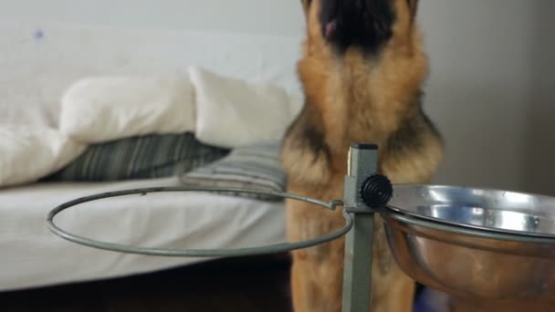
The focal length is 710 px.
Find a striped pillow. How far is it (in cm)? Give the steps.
Location: (140, 158)
Edges: (45, 180), (225, 149)
Span in pixels = √((225 - 45)² + (180 - 149)²) = 183 px
Actual span ≈ 35.1 cm
Depth = focal length · actual span / span in pixels = 710 · 35.1 / 183 = 136.2 cm
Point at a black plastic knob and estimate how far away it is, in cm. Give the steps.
Location: (377, 191)
Edges: (371, 207), (383, 175)
Span in pixels = √((383 - 371)² + (207 - 175)²) = 34 px
Actual span ≈ 3.1 cm
Depth = focal length · actual span / span in pixels = 710 · 3.1 / 34 = 64.7 cm
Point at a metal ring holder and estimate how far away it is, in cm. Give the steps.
Location: (194, 253)
Edges: (47, 223), (350, 228)
Span in pixels = √((350 - 47)² + (228 - 223)²) = 303 px
Actual span ≈ 24.2 cm
Depth = focal length · actual span / span in pixels = 710 · 24.2 / 303 = 56.7 cm
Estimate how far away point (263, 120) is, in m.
1.478
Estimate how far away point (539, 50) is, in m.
1.861
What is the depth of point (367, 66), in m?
0.987
